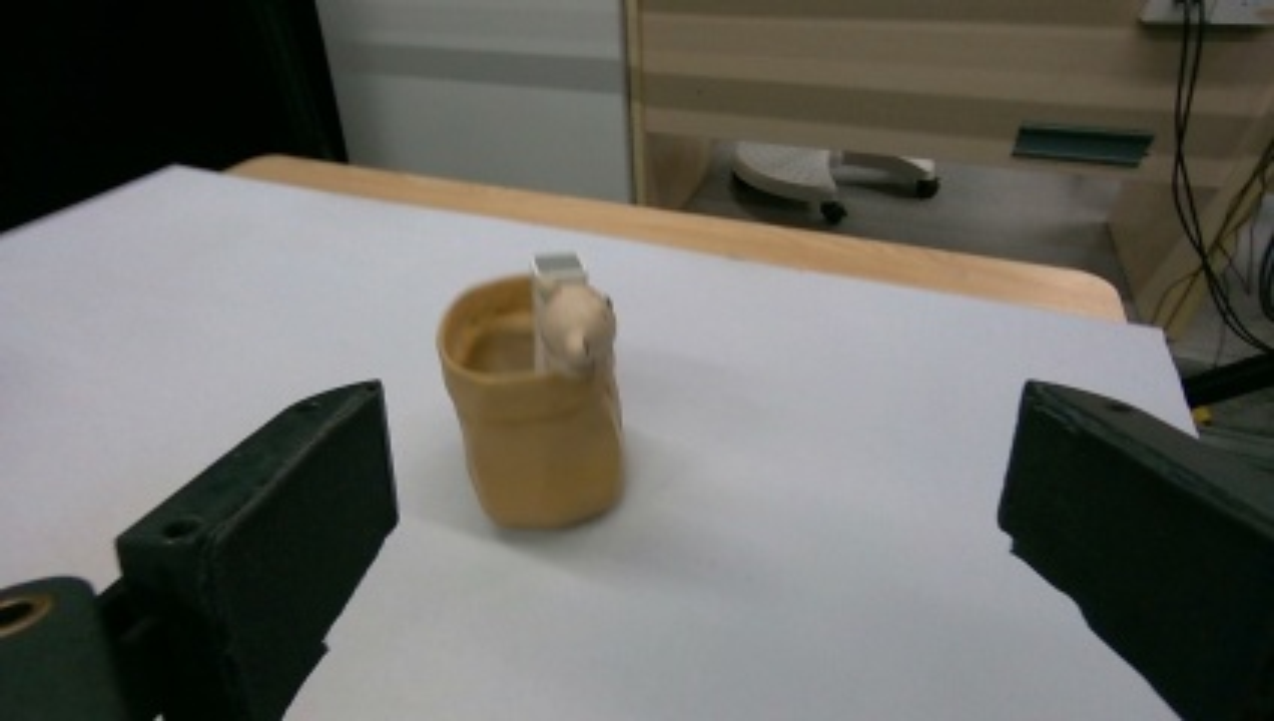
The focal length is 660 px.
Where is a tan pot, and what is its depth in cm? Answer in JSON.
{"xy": [542, 428], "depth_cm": 23.6}
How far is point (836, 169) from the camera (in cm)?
197.3
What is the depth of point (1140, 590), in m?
0.072
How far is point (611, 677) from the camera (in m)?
0.218
